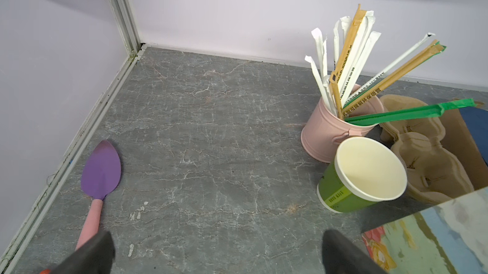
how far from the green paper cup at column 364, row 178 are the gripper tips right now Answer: 34.9 cm
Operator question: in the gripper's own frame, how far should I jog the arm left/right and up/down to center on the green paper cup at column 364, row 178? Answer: right: 24.8 cm, then down: 13.8 cm
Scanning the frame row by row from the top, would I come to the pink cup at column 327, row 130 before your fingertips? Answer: yes
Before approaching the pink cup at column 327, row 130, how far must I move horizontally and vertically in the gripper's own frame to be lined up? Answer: right: 19.9 cm, then down: 8.2 cm
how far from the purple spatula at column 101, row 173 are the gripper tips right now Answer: 37.1 cm
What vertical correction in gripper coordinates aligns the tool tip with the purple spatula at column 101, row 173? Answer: down: 16.8 cm
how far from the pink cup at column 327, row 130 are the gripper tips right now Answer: 33.3 cm
